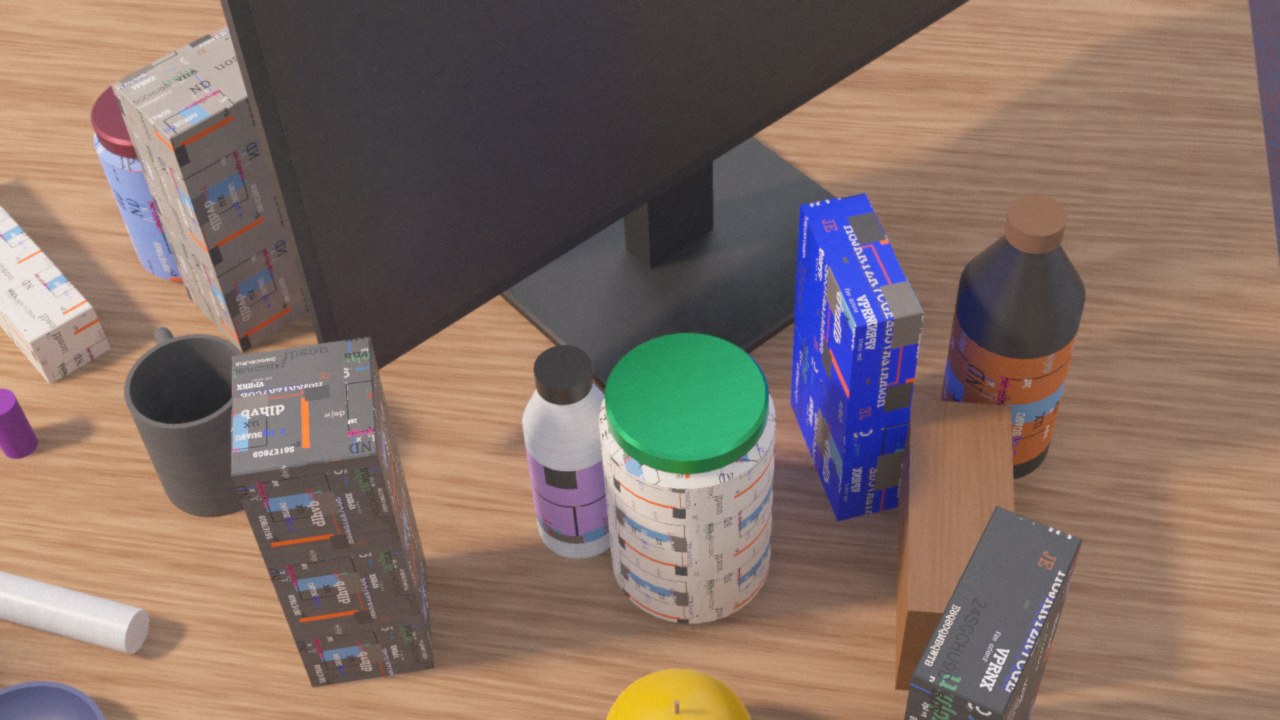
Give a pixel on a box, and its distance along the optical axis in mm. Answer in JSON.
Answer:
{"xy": [331, 509], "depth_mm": 775}

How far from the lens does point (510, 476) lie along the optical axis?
980 millimetres

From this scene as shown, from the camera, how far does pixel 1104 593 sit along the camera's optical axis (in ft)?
2.991

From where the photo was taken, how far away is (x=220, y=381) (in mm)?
976

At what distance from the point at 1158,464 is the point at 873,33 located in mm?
328

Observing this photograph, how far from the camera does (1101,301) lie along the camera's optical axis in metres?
1.051

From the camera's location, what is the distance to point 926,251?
1.086 metres

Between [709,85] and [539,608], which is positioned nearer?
[539,608]

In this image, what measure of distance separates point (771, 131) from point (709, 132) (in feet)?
0.555

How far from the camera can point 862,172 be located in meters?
1.137

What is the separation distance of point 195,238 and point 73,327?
10.9 cm

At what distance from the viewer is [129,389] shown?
3.031ft

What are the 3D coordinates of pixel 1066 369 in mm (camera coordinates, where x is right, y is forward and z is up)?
(235, 908, -5)

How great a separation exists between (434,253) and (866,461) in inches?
10.38

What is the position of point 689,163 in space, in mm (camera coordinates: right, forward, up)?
(30, 1013, 121)

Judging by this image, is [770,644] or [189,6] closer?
[770,644]

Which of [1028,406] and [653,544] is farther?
[1028,406]

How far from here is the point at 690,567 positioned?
0.860 meters
